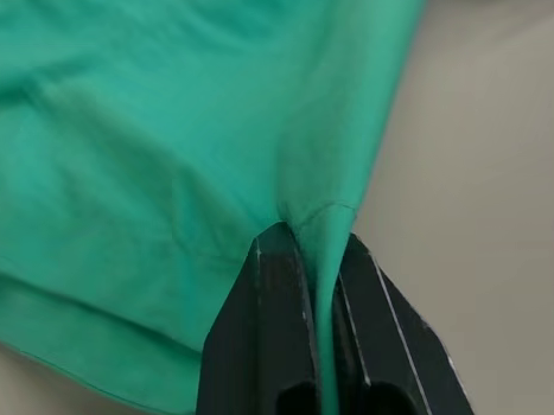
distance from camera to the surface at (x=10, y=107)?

About 23.0 centimeters from the camera.

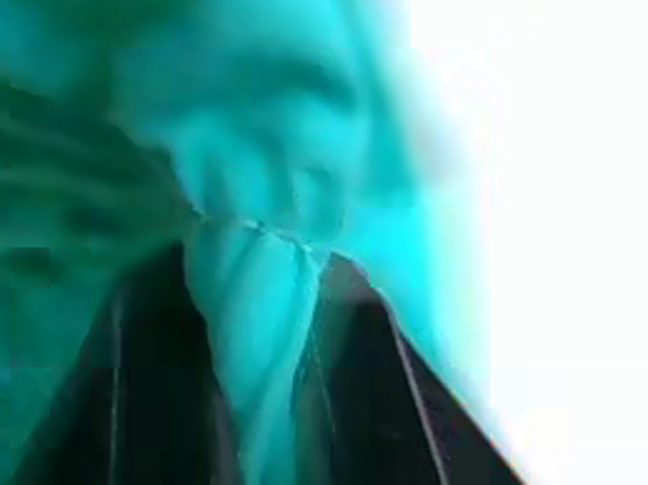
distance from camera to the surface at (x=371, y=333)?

About 7.5 centimeters from the camera.

